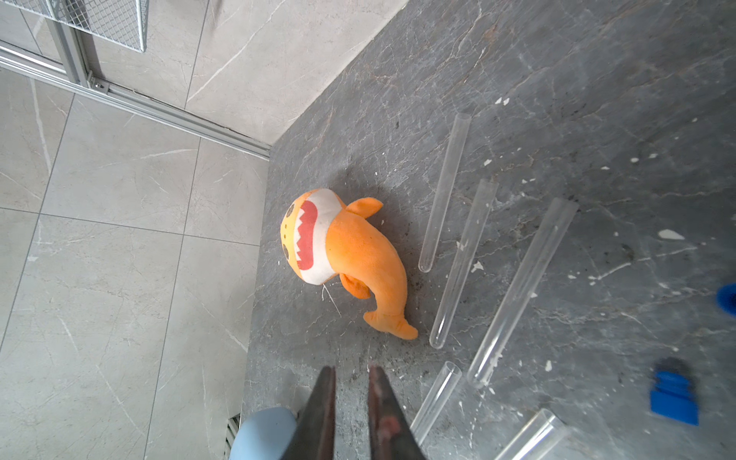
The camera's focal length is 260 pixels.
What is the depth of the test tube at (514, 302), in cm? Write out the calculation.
Physical span ≈ 15.4 cm
Opposite edges: (472, 385), (567, 200)
Span in the image = √((567 - 472)² + (385 - 200)²) = 208 px
Distance from the camera = focal length × physical span / span in the image = 260 × 15.4 / 208 = 19.2 cm
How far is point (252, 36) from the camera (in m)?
0.46
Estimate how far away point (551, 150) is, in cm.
19.6
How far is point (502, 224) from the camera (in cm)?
21.6
